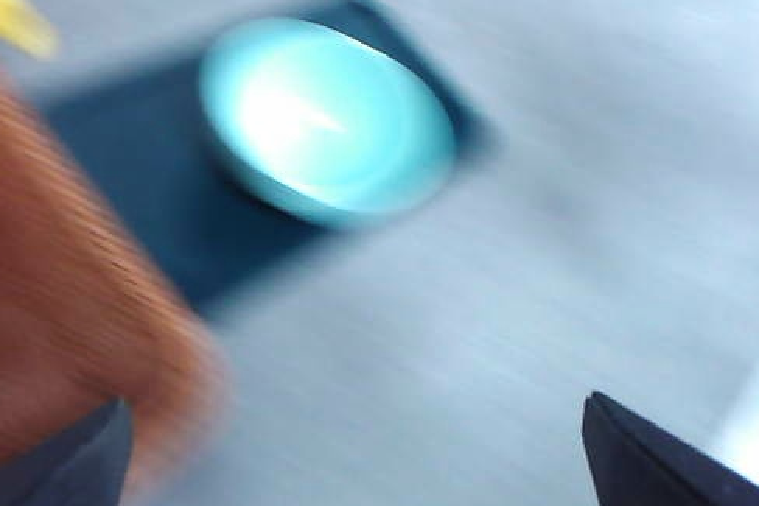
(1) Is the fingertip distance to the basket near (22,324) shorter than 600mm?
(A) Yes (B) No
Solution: A
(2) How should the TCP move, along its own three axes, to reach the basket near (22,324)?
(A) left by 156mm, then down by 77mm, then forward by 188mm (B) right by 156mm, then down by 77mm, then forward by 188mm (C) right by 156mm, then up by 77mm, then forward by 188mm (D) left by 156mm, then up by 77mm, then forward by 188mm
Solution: A
